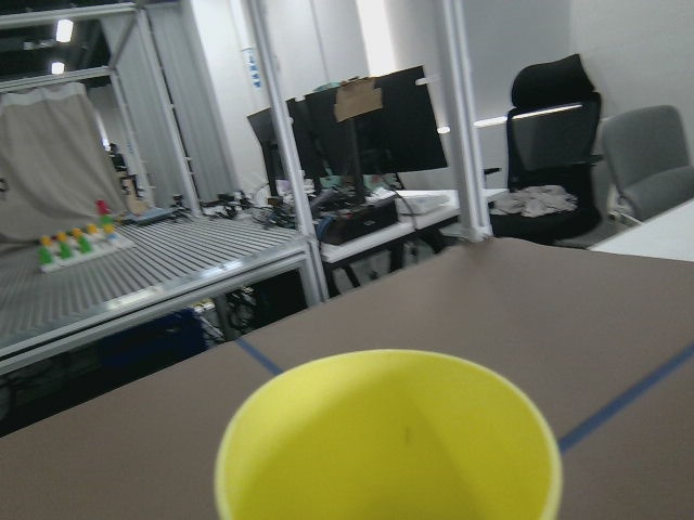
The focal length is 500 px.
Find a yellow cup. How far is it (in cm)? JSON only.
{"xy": [372, 433], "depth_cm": 13.9}
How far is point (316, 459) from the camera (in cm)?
13.4
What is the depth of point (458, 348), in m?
0.51
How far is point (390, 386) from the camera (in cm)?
13.7
